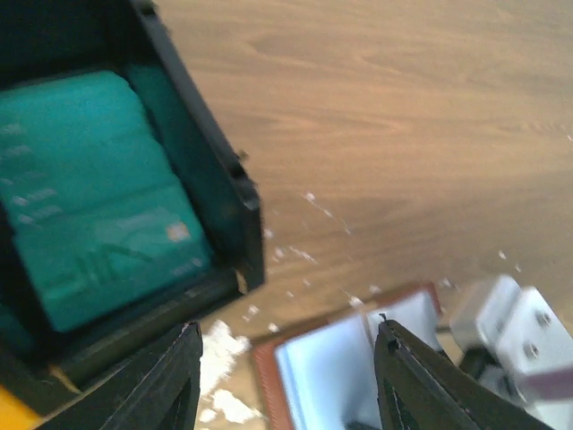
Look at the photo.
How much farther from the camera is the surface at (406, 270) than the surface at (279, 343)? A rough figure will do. From the viewpoint, the surface at (406, 270) is farther than the surface at (279, 343) by approximately 55mm.
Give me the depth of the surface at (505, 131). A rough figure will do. The distance between the lens and the surface at (505, 131) is 384mm.
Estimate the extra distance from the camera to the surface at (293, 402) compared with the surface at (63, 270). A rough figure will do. The surface at (293, 402) sits deeper in the scene than the surface at (63, 270), by 35mm.
